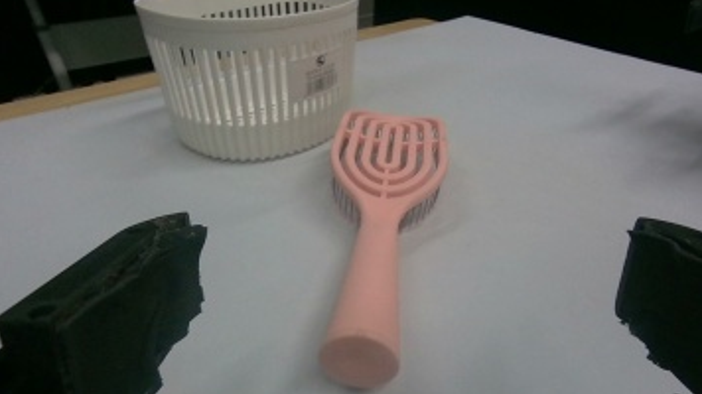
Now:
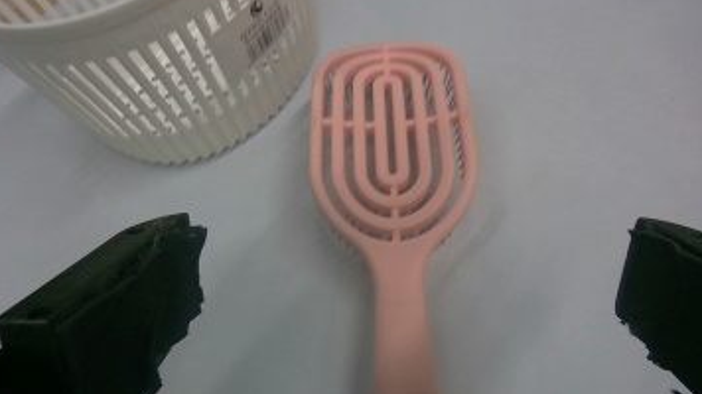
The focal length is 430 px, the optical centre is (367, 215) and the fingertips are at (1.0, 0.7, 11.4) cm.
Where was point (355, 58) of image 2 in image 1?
[374, 114]
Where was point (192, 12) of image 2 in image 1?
[285, 42]
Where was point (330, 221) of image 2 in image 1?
[340, 181]
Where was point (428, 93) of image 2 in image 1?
[420, 136]
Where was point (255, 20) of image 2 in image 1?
[317, 68]
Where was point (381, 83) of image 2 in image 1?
[389, 126]
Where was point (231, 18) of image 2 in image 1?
[305, 57]
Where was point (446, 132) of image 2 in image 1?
[428, 149]
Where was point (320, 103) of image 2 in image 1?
[346, 122]
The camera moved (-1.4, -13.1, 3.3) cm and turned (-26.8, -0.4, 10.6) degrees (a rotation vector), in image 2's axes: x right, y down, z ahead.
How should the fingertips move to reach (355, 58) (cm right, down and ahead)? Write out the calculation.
Match in image 1: (374, 114)
Lens distortion: small
With the camera's turn undone = (374, 114) rotated by (26.8, 0.4, -10.6) degrees = (333, -144)
Parallax in y = -144 - 58 = -202 px
Pixels from centre = -144 - 215 = -359 px
Depth = (focal length * move down - pixels from centre * move ahead) / parallax = (430 * (-13.1) - (-359) * 3.3) / (-202) = (-5633 - (-1184.7)) / (-202) = -4448.3 / (-202) = 22.0 cm
Right of the camera = (x - centre x) * depth / focal length = (355 - 367) * 22.0 / 430 = -0.6 cm
Down from the camera = (y - centre y) * depth / focal length = (58 - 215) * 22.0 / 430 = -8.0 cm
From the fingertips = (right, down, depth) - fingertips = (-0.6, -8.0, 22.0) - (1.0, 0.7, 11.4) = (-1.6, -8.7, 10.6) cm
Between the fingers? no
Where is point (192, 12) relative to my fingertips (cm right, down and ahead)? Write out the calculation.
Match in image 1: (285, 42)
Lens distortion: small
With the camera's turn undone = (285, 42) rotated by (26.8, 0.4, -10.6) degrees = (191, -242)
Parallax in y = -242 - 12 = -254 px
Pixels from centre = -242 - 215 = -457 px
Depth = (focal length * move down - pixels from centre * move ahead) / parallax = (430 * (-13.1) - (-457) * 3.3) / (-254) = (-5633 - (-1508.1)) / (-254) = -4124.9 / (-254) = 16.2 cm
Right of the camera = (x - centre x) * depth / focal length = (192 - 367) * 16.2 / 430 = -6.6 cm
Down from the camera = (y - centre y) * depth / focal length = (12 - 215) * 16.2 / 430 = -7.6 cm
From the fingertips = (right, down, depth) - fingertips = (-6.6, -7.6, 16.2) - (1.0, 0.7, 11.4) = (-7.6, -8.3, 4.8) cm
Between the fingers? no
